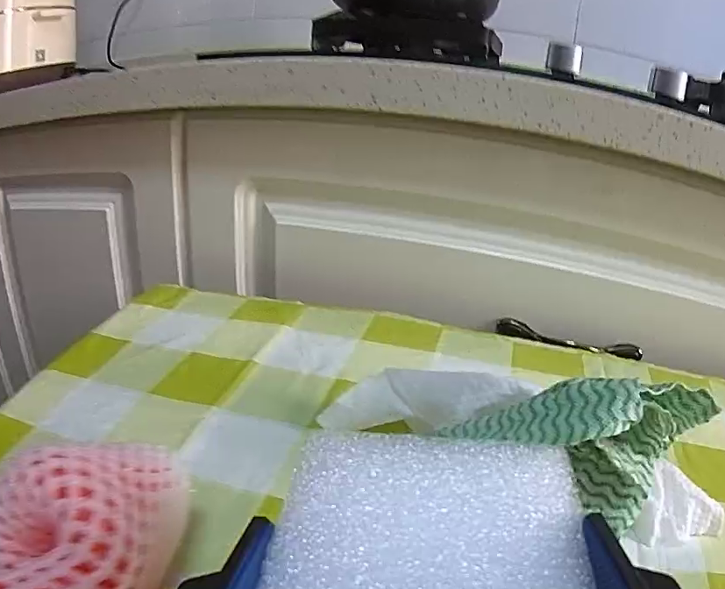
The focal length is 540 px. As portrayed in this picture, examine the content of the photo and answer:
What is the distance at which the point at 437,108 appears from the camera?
1.227 ft

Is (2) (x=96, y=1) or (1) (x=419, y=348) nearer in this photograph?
(1) (x=419, y=348)

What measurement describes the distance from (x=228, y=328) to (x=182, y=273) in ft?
0.485

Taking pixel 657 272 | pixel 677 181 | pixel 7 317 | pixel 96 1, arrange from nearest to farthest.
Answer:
1. pixel 677 181
2. pixel 657 272
3. pixel 7 317
4. pixel 96 1

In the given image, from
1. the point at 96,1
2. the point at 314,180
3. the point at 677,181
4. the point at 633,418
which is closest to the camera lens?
the point at 633,418

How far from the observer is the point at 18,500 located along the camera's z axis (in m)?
0.154

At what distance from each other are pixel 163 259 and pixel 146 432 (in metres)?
0.273

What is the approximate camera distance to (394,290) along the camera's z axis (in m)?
0.468

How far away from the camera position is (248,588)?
91mm

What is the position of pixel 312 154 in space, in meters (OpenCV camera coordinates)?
(-0.043, -0.118, 0.443)

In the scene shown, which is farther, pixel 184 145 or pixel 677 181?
pixel 184 145

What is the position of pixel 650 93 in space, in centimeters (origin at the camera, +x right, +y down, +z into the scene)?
(25.2, -19.6, 42.2)

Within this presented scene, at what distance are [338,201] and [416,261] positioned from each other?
3.31 inches

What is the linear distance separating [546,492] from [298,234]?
0.390m

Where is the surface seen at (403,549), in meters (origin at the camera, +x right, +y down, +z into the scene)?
(0.008, 0.051, 0.100)

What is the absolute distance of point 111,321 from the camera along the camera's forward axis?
0.420 meters

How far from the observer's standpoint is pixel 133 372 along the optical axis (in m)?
0.352

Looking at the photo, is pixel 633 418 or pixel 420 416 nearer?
pixel 633 418

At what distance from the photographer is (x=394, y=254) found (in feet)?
1.495

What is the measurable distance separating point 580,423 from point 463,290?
10.18 inches

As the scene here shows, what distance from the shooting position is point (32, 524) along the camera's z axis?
0.499ft

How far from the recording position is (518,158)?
15.39 inches

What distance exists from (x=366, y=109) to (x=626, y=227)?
8.75 inches
